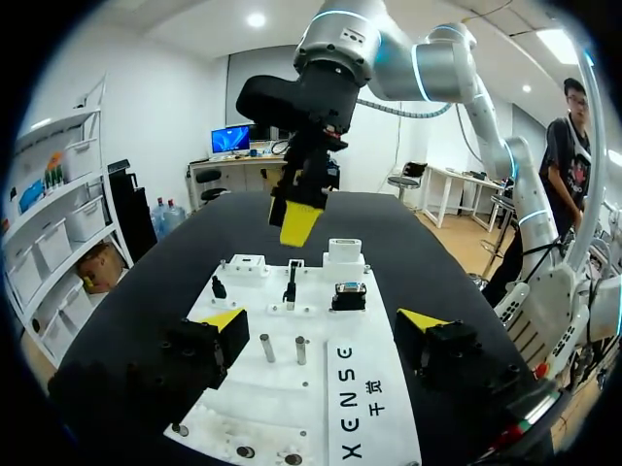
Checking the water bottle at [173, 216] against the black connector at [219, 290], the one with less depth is the black connector.
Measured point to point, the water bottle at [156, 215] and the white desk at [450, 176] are 316.2cm apart.
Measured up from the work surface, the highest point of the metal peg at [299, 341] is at 5.1cm.
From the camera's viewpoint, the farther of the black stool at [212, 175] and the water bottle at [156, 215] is the black stool.
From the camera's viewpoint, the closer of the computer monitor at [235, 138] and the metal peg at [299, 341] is the metal peg.
